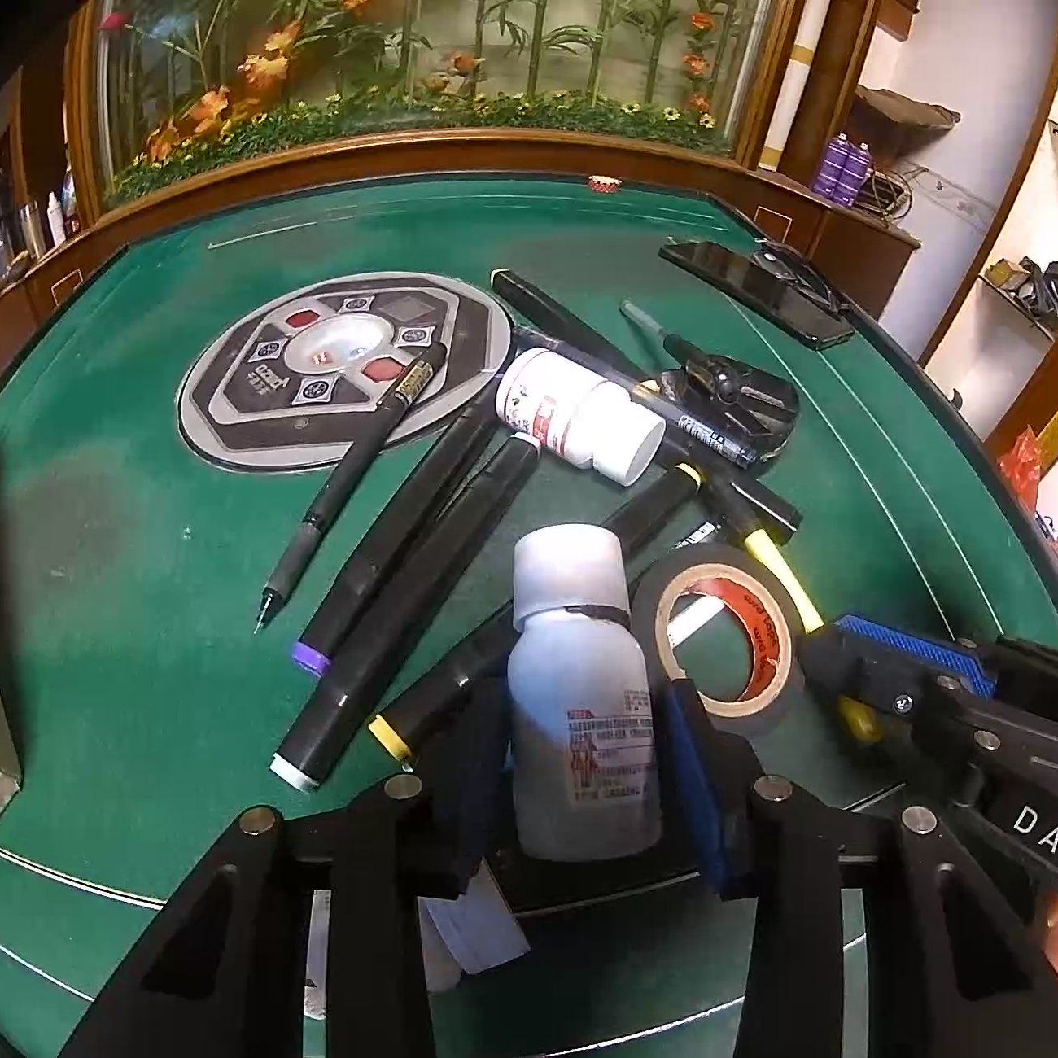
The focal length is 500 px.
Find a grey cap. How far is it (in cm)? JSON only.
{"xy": [567, 570], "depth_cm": 11.9}
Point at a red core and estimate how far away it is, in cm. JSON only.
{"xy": [722, 636], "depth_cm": 16.5}
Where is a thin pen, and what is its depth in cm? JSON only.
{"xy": [347, 489], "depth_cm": 17.2}
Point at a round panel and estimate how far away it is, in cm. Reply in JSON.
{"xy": [339, 367], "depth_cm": 21.9}
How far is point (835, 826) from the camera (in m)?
0.069
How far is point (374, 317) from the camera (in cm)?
24.8
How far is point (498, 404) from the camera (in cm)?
18.9
